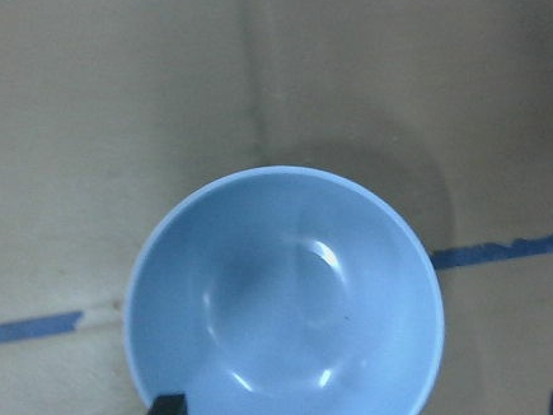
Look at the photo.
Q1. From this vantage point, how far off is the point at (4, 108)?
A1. 0.306 m.

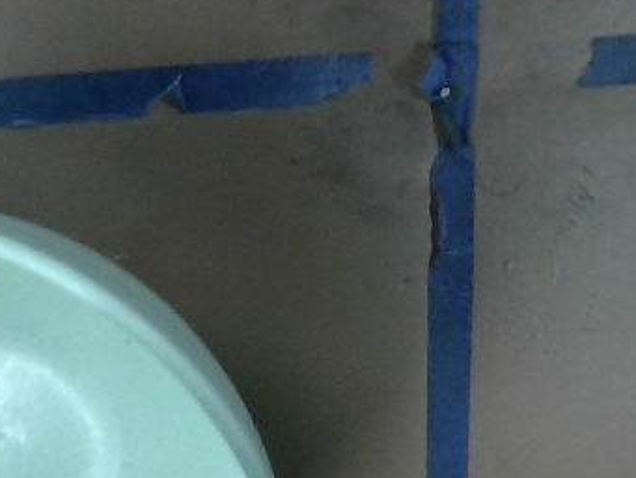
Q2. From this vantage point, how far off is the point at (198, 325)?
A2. 0.190 m.

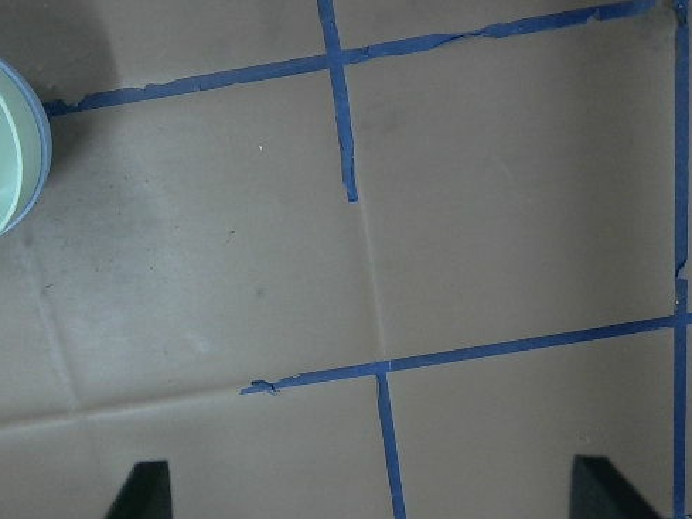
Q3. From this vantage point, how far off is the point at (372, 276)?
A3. 0.495 m.

